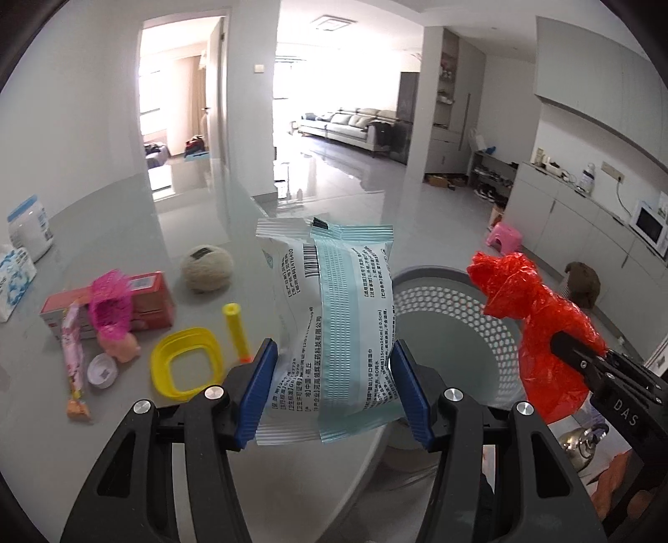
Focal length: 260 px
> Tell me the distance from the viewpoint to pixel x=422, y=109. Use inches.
Somewhere near 106.2 in.
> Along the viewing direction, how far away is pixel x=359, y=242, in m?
0.126 m.
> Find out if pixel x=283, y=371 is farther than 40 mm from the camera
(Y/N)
Y
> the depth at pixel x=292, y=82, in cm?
Its depth is about 494.8 cm.
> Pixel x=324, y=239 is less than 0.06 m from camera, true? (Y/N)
N
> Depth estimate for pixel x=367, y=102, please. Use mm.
About 4304 mm.
